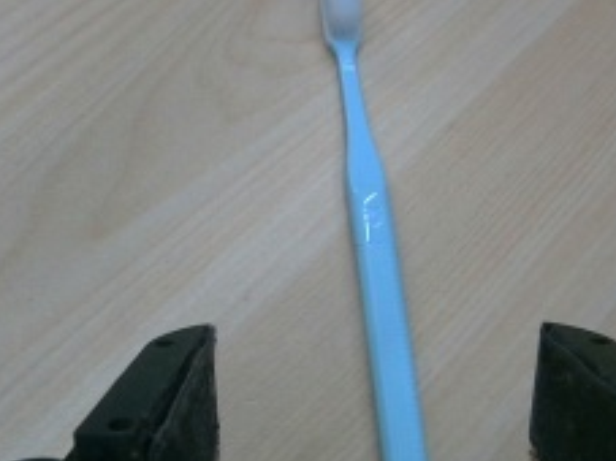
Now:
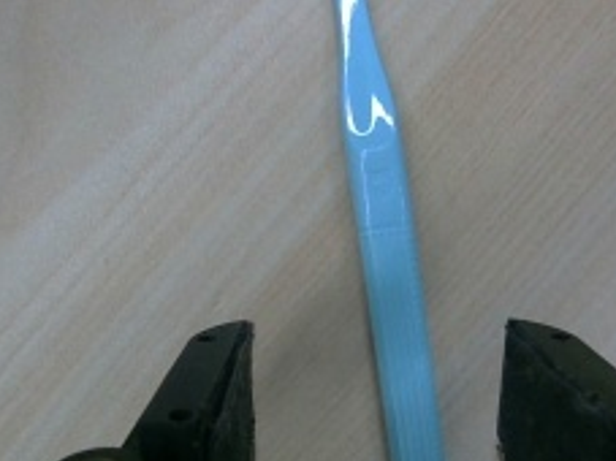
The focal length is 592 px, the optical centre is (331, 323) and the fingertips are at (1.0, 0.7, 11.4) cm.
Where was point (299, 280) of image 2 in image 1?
[312, 285]
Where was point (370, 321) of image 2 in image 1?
[364, 318]
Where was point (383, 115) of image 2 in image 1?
[376, 176]
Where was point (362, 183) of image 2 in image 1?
[361, 215]
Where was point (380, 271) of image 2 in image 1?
[372, 277]
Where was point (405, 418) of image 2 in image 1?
[391, 398]
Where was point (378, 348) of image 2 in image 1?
[370, 340]
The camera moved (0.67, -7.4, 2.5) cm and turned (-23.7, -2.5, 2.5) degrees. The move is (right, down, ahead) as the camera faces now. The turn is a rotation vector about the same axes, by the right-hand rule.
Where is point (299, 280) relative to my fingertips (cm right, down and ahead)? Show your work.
In image 1: (312, 285)
Lens distortion: small
With the camera's turn undone = (312, 285) rotated by (23.7, 2.5, -2.5) degrees = (330, 17)
Shift in y = 17 - 280 = -263 px
Pixels from centre = 17 - 323 = -306 px
Depth = (focal length × move down - pixels from centre × move ahead) / shift = (592 × (-7.4) - (-306) × 2.5) / (-263) = (-4380.8 - (-765)) / (-263) = -3615.8 / (-263) = 13.7 cm
Right of the camera = (x - centre x) × depth / focal length = (299 - 331) × 13.7 / 592 = -0.7 cm
Down from the camera = (y - centre y) × depth / focal length = (280 - 323) × 13.7 / 592 = -1.0 cm
Offset = (right, down, depth) - fingertips = (-0.7, -1.0, 13.7) - (1.0, 0.7, 11.4) = (-1.7, -1.7, 2.3) cm
Would closing now pinch that exact spot? no
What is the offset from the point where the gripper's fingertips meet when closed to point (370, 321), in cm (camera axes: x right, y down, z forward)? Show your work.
In image 1: (364, 318)
Lens distortion: small
With the camera's turn undone = (364, 318) rotated by (23.7, 2.5, -2.5) degrees = (389, 54)
Shift in y = 54 - 321 = -267 px
Pixels from centre = 54 - 323 = -269 px
Depth = (focal length × move down - pixels from centre × move ahead) / shift = (592 × (-7.4) - (-269) × 2.5) / (-267) = (-4380.8 - (-672.5)) / (-267) = -3708.3 / (-267) = 13.9 cm
Right of the camera = (x - centre x) × depth / focal length = (370 - 331) × 13.9 / 592 = 0.9 cm
Down from the camera = (y - centre y) × depth / focal length = (321 - 323) × 13.9 / 592 = 0.0 cm
Offset = (right, down, depth) - fingertips = (0.9, 0.0, 13.9) - (1.0, 0.7, 11.4) = (-0.1, -0.7, 2.5) cm
Would closing now pinch that exact spot? no
